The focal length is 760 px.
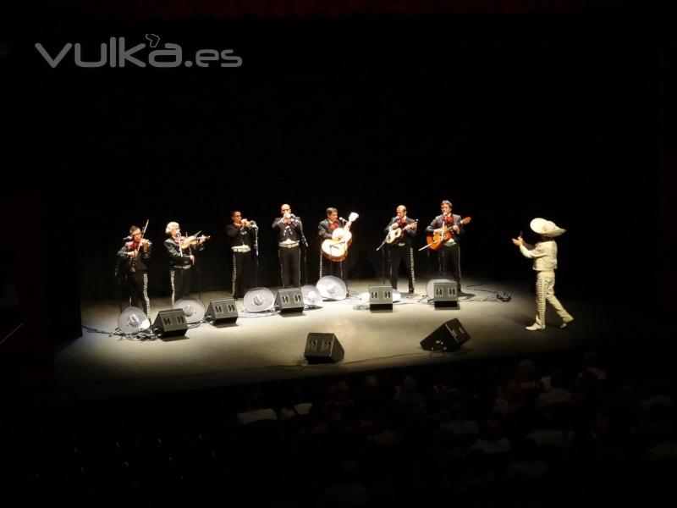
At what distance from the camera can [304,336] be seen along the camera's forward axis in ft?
37.9

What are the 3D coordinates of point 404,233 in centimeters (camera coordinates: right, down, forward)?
(125, -39, 1422)

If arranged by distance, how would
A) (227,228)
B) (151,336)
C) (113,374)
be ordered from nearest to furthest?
(113,374)
(151,336)
(227,228)

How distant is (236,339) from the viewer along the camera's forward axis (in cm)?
1146

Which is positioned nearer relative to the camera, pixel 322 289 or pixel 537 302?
pixel 537 302

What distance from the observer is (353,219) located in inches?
553

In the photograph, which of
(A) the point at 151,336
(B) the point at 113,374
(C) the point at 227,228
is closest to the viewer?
(B) the point at 113,374

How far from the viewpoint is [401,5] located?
35.7 feet

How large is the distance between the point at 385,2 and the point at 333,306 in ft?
17.9

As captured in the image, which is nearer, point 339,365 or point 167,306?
point 339,365

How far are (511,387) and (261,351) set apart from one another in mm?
4746

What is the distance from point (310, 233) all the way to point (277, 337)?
4687 millimetres

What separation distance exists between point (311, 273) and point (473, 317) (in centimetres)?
451

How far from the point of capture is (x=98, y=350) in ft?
36.4

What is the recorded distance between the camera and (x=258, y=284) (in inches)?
629

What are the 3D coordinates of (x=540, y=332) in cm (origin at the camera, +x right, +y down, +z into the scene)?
(303, 118, 1138)

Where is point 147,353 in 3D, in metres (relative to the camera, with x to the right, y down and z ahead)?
(-2.72, 1.42, 10.78)

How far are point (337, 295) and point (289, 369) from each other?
14.6 feet

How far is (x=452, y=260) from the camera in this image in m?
14.2

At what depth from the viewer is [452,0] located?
36.0ft

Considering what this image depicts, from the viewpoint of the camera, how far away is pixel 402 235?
46.7ft

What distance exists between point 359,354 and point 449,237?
14.0 ft

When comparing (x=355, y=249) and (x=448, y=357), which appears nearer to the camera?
(x=448, y=357)
